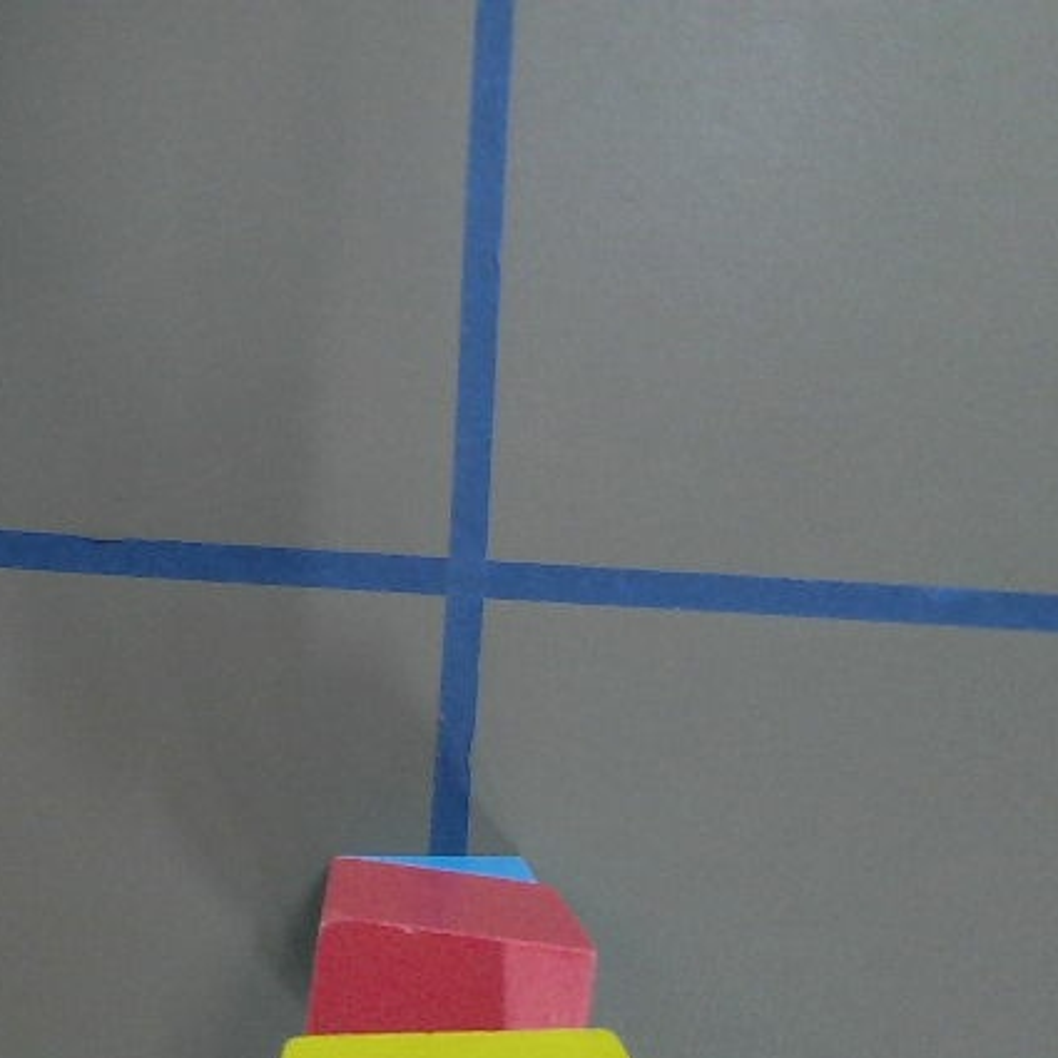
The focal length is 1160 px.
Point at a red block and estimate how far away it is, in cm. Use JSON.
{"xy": [421, 952], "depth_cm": 21.0}
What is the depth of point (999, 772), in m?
0.305
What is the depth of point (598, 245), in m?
0.301
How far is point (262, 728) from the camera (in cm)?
30.2
